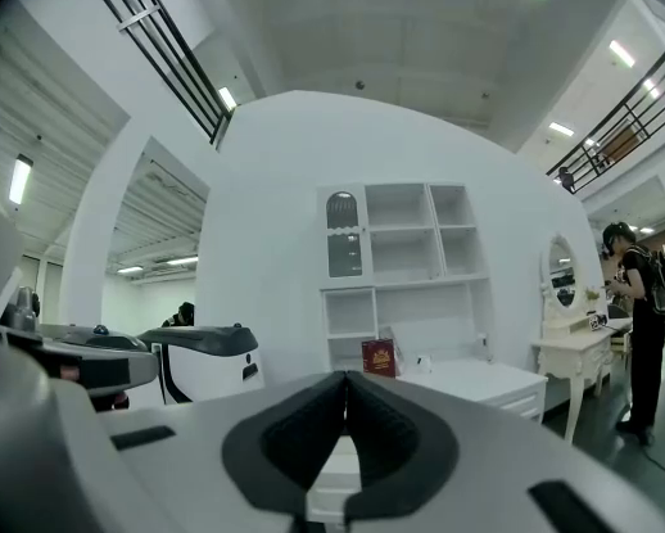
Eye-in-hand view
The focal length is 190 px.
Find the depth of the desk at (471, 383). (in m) 0.667
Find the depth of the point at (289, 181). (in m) 1.574
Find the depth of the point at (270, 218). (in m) 1.516
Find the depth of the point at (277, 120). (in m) 1.839
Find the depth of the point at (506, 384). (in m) 0.554
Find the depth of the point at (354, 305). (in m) 1.250
